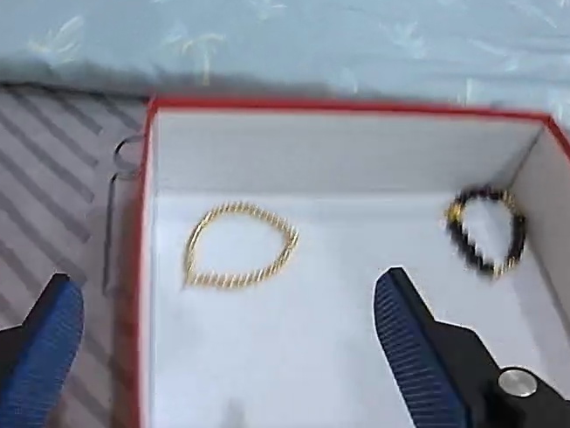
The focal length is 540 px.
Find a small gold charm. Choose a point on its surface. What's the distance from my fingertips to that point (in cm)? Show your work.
Where the fingertips would meet: at (223, 275), depth ≈ 13.1 cm
Small gold charm: at (216, 279), depth ≈ 25.0 cm
Ahead = object depth - fingertip depth = 25.0 - 13.1 = 11.9 cm
Right of the fingertips ≈ -0.3 cm
Down from the fingertips ≈ 3.4 cm
Straight-line distance = √(ahead² + right² + down²) = √(11.9² + (-0.3)² + 3.4²) = 12.4 cm
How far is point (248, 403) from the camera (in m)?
0.205
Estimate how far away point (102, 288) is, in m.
0.239
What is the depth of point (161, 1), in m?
0.365
